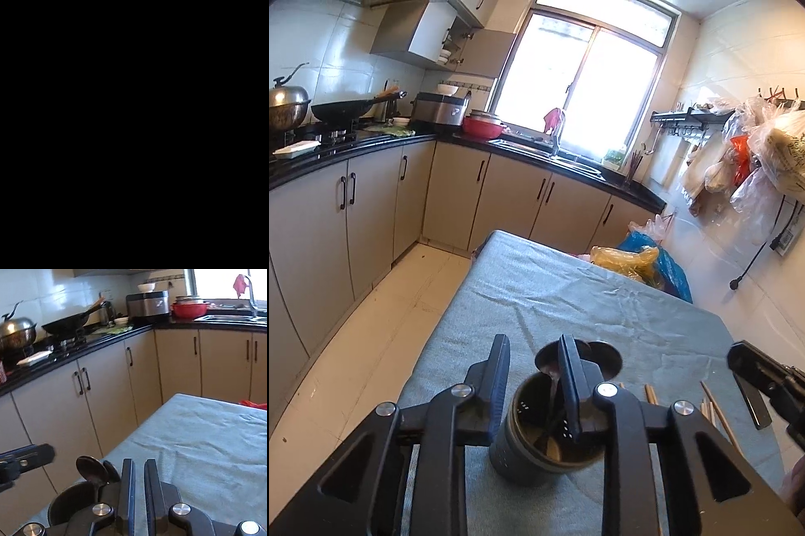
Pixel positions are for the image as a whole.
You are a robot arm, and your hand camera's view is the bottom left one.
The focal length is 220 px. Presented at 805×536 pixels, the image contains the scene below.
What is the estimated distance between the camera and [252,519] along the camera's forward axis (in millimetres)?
248

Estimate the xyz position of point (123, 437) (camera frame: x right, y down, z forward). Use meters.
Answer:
(-0.070, 0.249, 1.543)

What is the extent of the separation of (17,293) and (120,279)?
1105 millimetres

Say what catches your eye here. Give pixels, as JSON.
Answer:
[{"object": "sink", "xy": [247, 318]}]

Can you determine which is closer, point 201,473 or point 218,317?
point 201,473

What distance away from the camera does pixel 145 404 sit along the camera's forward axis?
1696mm

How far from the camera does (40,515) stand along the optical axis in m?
0.31

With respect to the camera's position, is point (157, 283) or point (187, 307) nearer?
point (187, 307)

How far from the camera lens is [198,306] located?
63.65 inches

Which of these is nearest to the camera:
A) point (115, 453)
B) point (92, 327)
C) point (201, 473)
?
point (201, 473)

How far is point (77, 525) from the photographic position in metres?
0.07

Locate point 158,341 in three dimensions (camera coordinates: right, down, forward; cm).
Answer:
(18.7, -46.5, 163.6)

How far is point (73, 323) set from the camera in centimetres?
124.4

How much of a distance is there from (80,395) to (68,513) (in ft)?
3.19

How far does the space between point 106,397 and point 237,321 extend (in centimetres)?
99.5

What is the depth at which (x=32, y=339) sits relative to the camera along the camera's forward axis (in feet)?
3.51

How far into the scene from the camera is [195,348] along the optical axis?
4.895 feet

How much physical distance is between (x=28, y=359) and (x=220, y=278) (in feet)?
5.77
